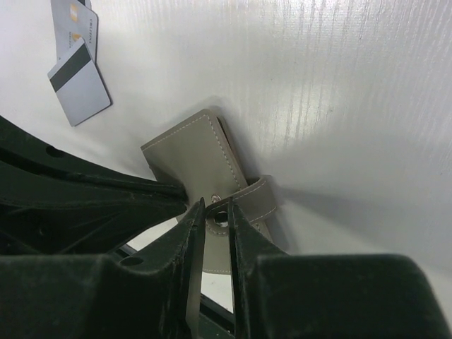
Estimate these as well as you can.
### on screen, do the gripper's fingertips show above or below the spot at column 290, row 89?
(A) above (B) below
(B)

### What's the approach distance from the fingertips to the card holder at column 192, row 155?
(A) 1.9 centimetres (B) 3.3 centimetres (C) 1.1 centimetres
(B)

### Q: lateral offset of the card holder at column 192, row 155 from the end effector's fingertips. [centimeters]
Left 1.5 centimetres.

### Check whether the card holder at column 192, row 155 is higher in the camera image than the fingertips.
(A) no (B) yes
(B)

